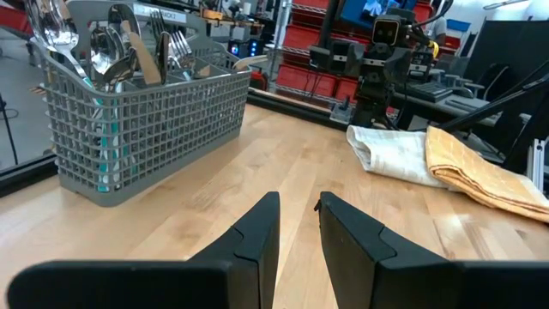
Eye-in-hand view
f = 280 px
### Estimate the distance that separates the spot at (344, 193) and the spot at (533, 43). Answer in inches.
I'd say 174.5 inches.

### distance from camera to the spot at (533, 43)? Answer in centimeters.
It's roughly 334.8 centimeters from the lens.

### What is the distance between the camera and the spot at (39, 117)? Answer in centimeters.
About 213.9 centimeters from the camera.

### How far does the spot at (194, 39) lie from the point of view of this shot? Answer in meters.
Its depth is about 0.460 meters.

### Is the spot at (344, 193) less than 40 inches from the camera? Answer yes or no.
yes

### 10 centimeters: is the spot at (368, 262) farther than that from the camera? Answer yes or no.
no

